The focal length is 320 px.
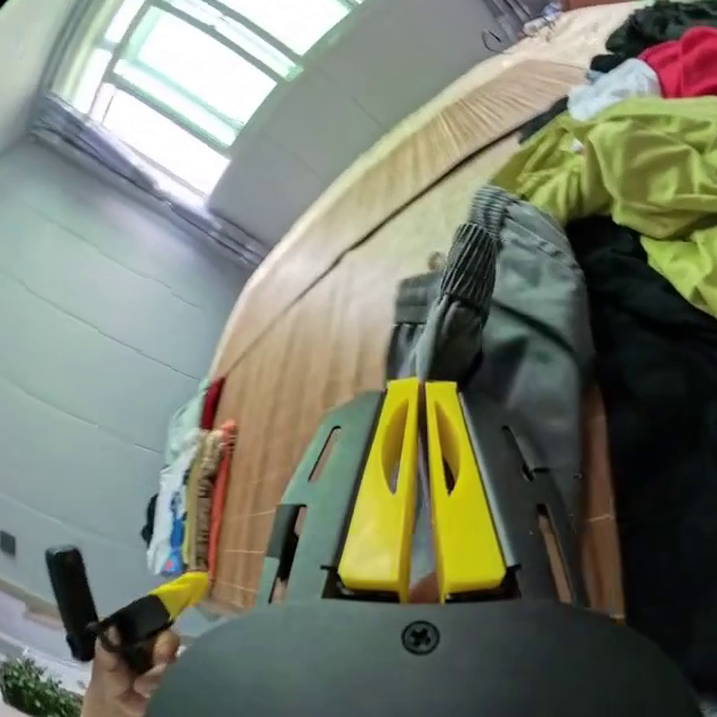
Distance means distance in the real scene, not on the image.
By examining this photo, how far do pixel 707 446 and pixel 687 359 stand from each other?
5.9 cm

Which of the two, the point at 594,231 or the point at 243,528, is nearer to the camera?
the point at 594,231

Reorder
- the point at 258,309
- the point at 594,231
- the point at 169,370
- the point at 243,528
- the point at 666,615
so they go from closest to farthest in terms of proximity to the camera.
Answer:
the point at 666,615
the point at 594,231
the point at 243,528
the point at 258,309
the point at 169,370

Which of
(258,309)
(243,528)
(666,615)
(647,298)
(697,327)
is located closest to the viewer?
(666,615)

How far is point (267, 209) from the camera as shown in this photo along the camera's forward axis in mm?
2331

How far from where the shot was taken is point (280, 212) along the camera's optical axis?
7.682 feet

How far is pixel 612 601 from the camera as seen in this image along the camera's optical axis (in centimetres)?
11.0

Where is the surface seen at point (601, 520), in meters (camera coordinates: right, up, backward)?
(0.149, -0.100, -0.143)

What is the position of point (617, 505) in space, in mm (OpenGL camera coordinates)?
(157, -90, -139)

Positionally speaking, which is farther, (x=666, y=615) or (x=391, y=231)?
(x=391, y=231)

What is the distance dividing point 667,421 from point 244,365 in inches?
42.09

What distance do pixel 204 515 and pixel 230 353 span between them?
796 mm

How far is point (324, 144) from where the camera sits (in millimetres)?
1918

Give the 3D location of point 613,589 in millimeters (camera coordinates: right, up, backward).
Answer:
(144, -136, -114)

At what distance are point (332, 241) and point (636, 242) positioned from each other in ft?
2.72

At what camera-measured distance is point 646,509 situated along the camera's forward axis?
0.398ft

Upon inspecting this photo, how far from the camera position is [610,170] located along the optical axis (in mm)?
174

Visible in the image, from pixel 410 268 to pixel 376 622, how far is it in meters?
0.50

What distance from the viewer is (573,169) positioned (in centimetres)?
23.9

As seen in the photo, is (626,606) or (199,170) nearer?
(626,606)

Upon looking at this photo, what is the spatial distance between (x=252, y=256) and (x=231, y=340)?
4.457ft

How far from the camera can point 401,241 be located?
568 mm

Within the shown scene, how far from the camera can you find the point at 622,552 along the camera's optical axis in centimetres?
12.1
